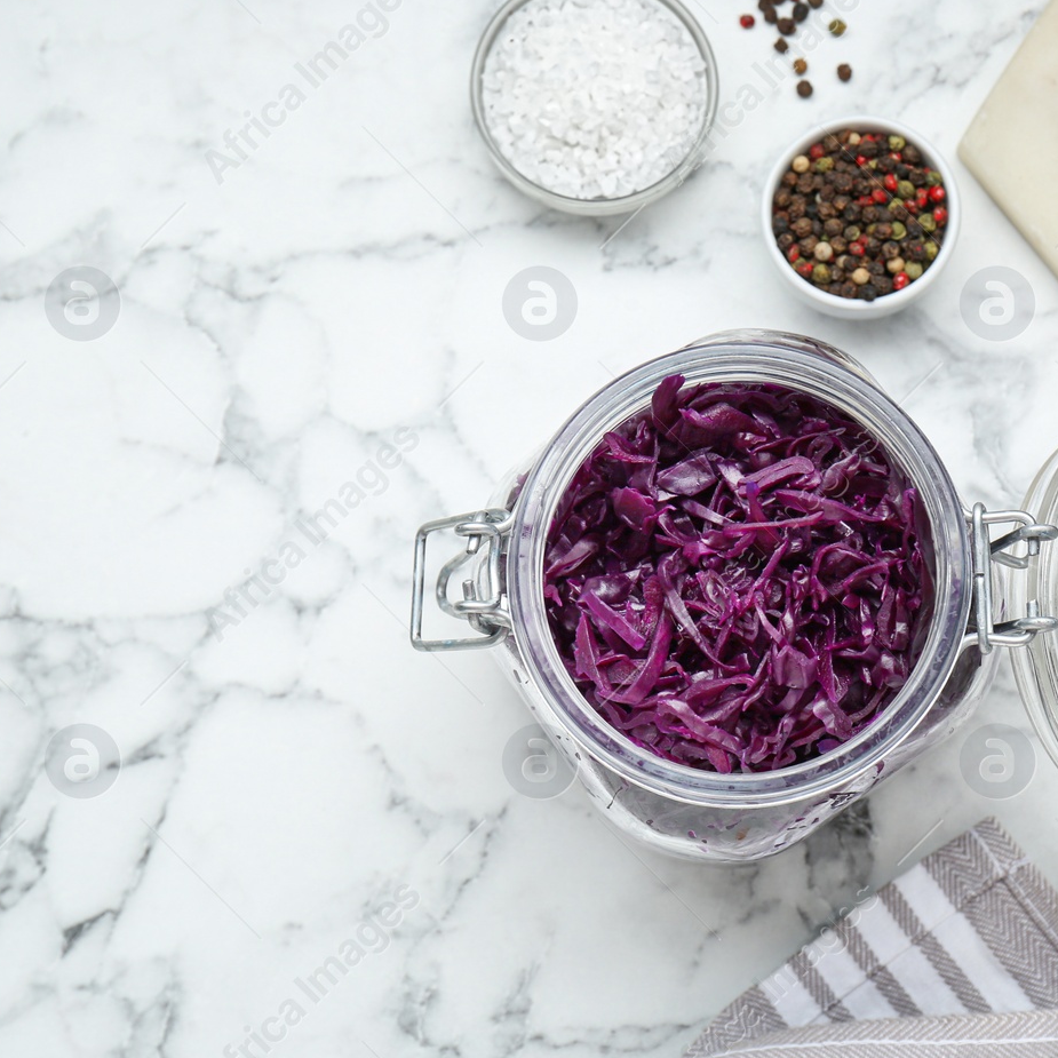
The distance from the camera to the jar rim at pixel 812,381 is 0.340 m.
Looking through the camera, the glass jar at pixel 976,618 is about 0.348 m away.
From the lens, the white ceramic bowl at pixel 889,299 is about 0.416 m away.
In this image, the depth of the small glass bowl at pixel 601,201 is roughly 0.423 m.
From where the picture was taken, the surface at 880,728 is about 0.326 m away.
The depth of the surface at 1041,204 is 0.437 m.
